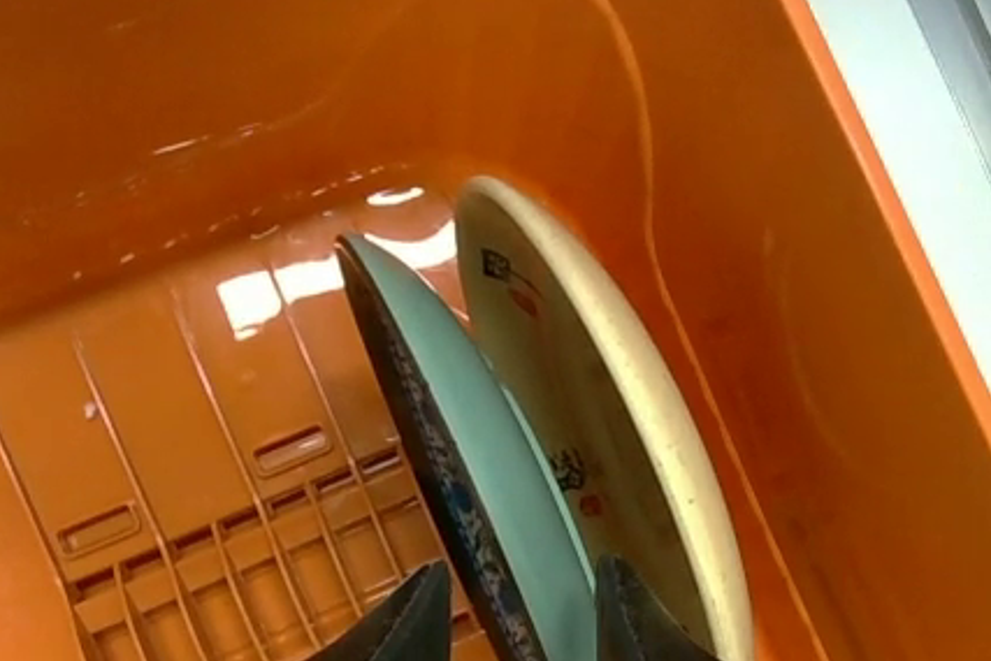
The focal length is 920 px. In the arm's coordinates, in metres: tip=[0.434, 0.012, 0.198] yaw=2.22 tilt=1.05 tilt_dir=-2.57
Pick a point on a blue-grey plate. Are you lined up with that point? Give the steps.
Blue-grey plate: at (504, 492)
Spot straight below the gripper: (521, 582)
Gap right in the image ≈ -0.003 m
Gap up in the image ≈ 0.015 m
Image right, in the arm's axes = (cos(yaw), sin(yaw)) = (cos(2.22), sin(2.22)) = (-0.605, 0.797)
Image up, in the arm's axes = (-sin(yaw), cos(yaw)) = (-0.797, -0.605)
Move = gap right * image right + gap up * image up = -0.003 * (-0.605, 0.797) + 0.015 * (-0.797, -0.605) = (-0.010, -0.011) m
New position = tip + move = (0.434, 0.012) + (-0.010, -0.011) = (0.424, 0.001) m
Length of the move = sqrt((-0.010)^2 + (-0.011)^2) = 0.015 m
Lined up (within 0.02 m)? 0.015 < 0.02, so yes
